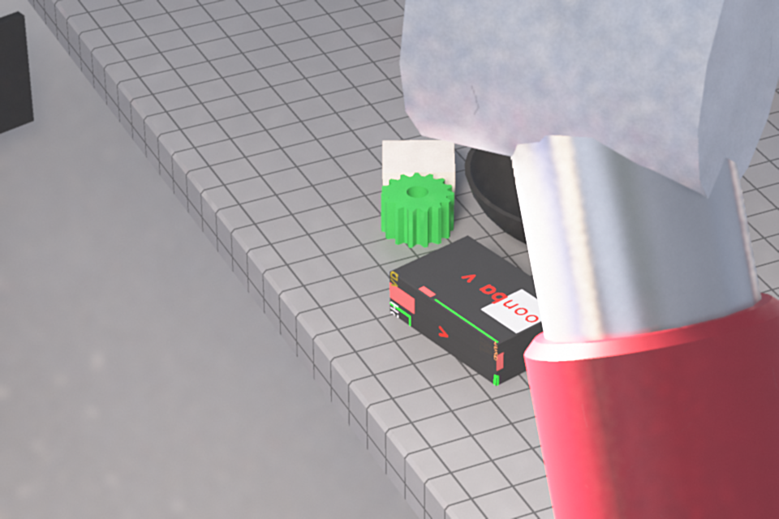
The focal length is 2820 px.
the spot at (267, 184)–the box at (470, 306) distance (m) ... 0.20
line length the gear at (417, 210) to the spot at (405, 167) (m) ... 0.04
the spot at (191, 315) farther than the gear at (417, 210) by (m) ... 1.49
camera depth of the spot at (405, 167) (m) ... 1.57
